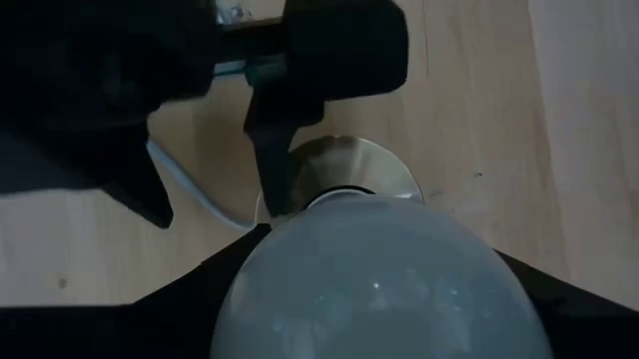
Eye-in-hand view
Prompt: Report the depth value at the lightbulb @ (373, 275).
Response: 57 millimeters.

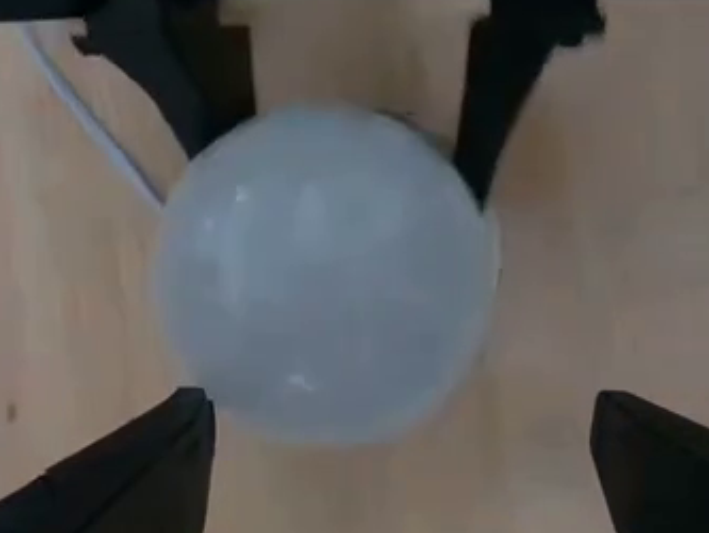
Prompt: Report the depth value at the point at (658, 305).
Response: 244 millimeters.

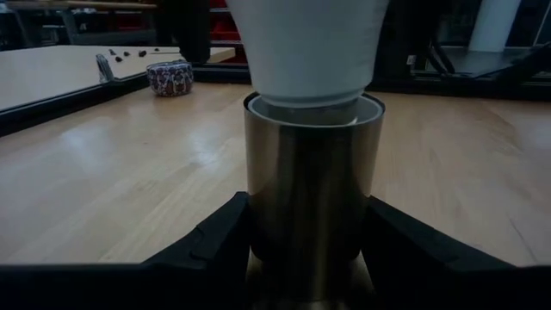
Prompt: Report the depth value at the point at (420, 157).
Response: 216 millimeters.

